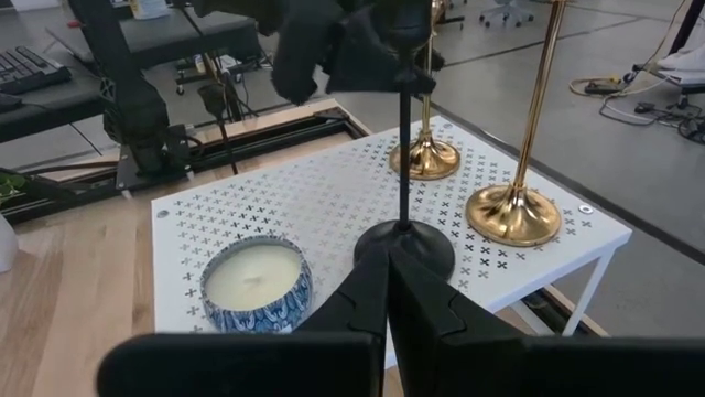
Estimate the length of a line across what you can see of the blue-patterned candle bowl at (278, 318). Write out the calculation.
Actual size ≈ 6.2 cm
Edge pixels: (201, 283), (311, 283)
Size in the image = 311 - 201 = 110 px
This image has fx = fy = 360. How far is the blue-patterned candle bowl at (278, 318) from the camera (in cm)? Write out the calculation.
Distance from the camera = focal length · actual size / size in the image = 360 · 6.2 / 110 = 20.3 cm
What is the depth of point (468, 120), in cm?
248.6
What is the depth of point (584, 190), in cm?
182.7
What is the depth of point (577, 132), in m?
2.27
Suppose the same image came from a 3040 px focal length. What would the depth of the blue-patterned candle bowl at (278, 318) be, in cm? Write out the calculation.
Distance from the camera = focal length · actual size / size in the image = 3040 · 6.2 / 110 = 171.3 cm
